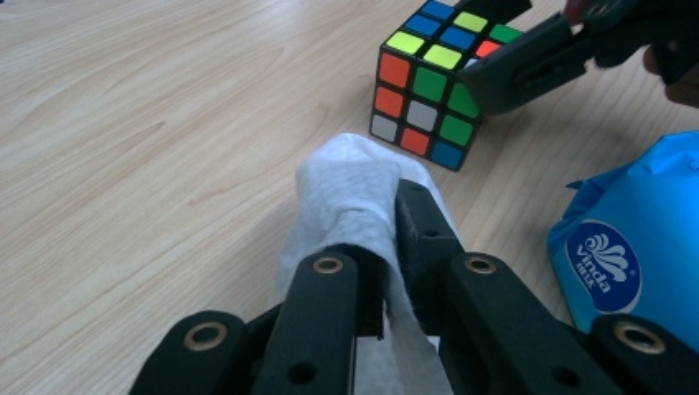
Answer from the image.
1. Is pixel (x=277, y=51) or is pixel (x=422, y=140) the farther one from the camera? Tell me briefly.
pixel (x=277, y=51)
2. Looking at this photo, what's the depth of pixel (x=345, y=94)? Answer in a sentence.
The camera is 9.0 in from pixel (x=345, y=94).
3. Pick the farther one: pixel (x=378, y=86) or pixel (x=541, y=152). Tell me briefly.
Probably pixel (x=541, y=152).
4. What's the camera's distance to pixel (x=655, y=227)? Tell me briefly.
4.5 in from the camera.
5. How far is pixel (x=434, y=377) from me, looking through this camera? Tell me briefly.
Depth: 3.2 in.
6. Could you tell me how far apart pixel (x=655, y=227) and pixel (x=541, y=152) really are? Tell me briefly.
Roughly 4.1 in.
